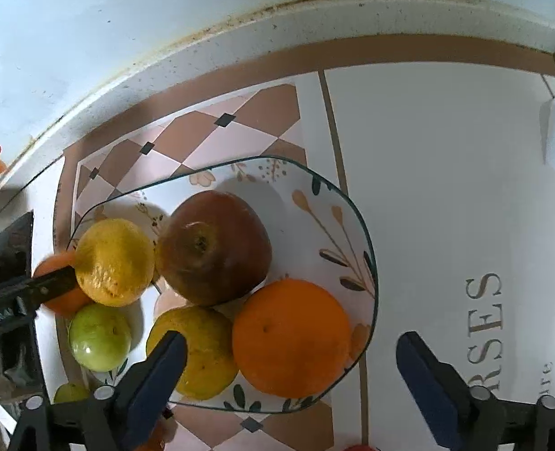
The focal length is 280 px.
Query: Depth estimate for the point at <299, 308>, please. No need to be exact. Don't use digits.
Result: twelve centimetres
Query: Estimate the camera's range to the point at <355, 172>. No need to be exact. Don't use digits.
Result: eighteen centimetres
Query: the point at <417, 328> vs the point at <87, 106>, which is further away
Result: the point at <87, 106>
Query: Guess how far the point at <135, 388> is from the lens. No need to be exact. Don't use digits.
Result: seven centimetres
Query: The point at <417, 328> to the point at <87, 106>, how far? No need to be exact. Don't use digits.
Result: thirty-six centimetres
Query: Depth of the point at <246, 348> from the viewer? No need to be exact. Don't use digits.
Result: twelve centimetres
